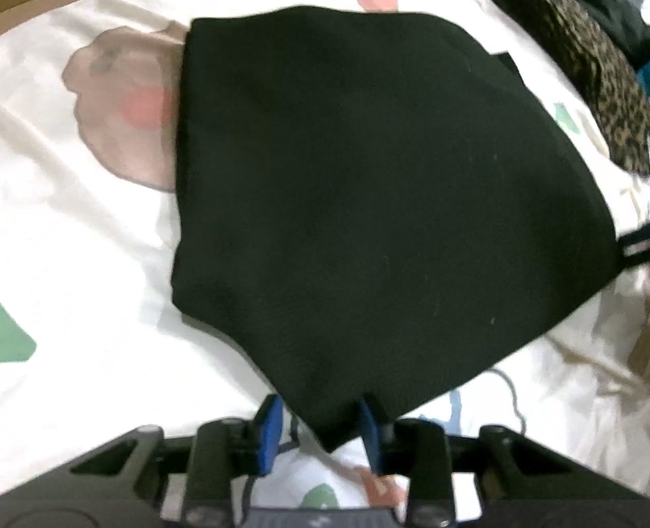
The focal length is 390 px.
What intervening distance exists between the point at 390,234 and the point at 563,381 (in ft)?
0.56

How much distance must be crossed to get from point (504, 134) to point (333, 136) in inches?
5.15

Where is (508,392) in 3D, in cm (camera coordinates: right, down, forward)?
(11.9, 7.9, 21.5)

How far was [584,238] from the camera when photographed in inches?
9.72

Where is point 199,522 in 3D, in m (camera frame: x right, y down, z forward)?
(-0.022, 0.044, 0.052)

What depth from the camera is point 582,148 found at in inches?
13.78

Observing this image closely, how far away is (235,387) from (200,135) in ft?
0.46

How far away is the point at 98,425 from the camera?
5.80 inches

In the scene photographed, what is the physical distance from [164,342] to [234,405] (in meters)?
0.05

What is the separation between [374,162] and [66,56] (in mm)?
248

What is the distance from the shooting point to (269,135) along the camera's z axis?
8.17 inches

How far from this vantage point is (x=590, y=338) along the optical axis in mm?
244

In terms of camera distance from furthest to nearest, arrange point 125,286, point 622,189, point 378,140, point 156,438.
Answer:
1. point 622,189
2. point 378,140
3. point 125,286
4. point 156,438

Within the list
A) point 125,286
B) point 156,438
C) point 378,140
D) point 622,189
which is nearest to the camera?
point 156,438

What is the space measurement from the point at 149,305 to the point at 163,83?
153 millimetres

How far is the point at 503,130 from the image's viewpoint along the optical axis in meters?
0.24

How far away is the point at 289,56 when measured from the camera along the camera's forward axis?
0.719ft

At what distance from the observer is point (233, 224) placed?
18.6 cm

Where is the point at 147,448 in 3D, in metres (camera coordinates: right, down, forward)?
(-0.043, 0.043, 0.077)

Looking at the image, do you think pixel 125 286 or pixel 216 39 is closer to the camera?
pixel 125 286

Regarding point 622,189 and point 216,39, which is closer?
point 216,39

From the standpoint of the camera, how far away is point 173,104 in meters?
0.22

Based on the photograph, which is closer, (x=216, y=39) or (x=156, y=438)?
(x=156, y=438)
